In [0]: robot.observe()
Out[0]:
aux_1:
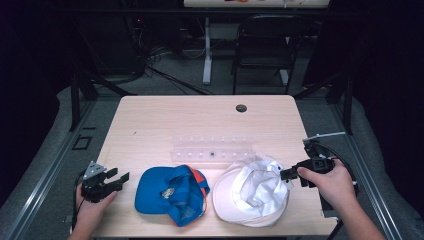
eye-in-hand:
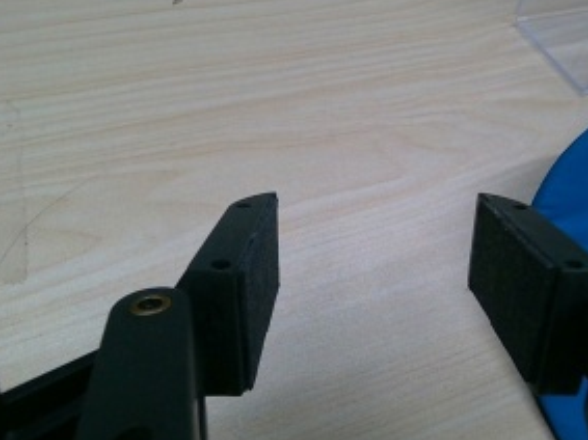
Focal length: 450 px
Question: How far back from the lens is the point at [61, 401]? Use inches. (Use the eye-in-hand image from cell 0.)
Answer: 2.8

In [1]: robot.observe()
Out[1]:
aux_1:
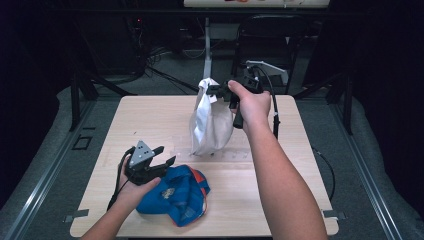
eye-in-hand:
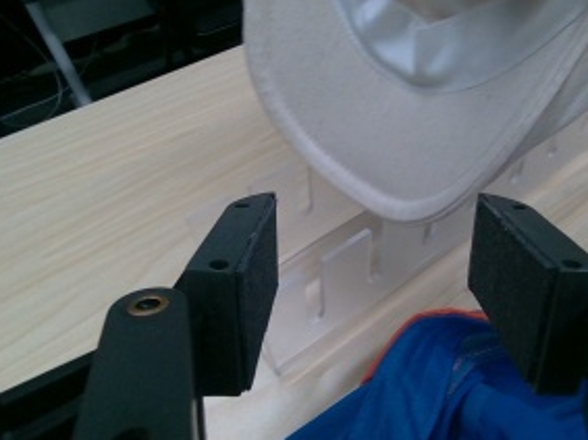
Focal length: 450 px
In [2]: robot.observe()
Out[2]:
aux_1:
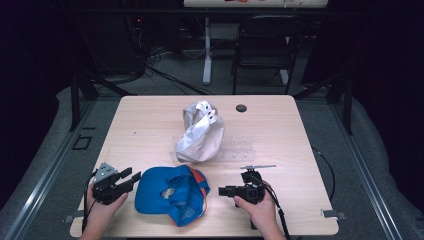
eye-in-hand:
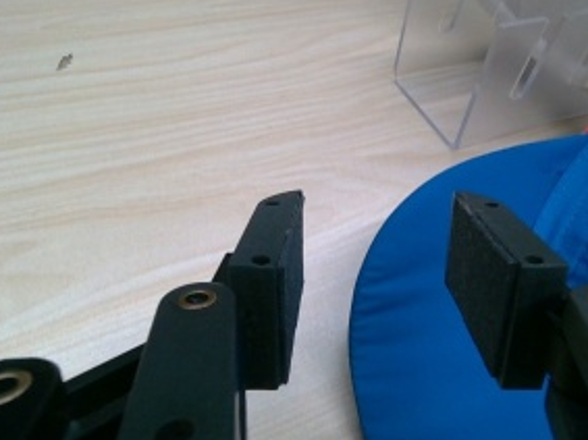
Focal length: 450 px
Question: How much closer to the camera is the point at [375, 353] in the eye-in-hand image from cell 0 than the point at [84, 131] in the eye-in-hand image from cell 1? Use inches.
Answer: 11.5

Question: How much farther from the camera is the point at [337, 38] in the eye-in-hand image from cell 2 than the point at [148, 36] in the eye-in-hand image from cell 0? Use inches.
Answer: 2.3

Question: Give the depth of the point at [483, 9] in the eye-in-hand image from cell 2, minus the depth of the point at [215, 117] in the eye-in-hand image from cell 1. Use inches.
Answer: -6.8

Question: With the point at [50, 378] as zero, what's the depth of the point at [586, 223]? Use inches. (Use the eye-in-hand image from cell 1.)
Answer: 8.0

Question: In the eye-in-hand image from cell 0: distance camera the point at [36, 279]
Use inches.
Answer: 6.2

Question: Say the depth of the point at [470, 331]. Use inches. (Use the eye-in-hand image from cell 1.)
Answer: 7.6

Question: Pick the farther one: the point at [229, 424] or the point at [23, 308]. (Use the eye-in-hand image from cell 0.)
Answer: point at [23, 308]

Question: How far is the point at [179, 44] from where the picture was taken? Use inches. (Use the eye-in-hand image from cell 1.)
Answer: 69.1

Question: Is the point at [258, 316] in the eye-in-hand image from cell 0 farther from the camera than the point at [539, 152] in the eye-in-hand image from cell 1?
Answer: no

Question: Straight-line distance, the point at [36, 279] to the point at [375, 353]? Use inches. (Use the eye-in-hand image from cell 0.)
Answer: 4.4

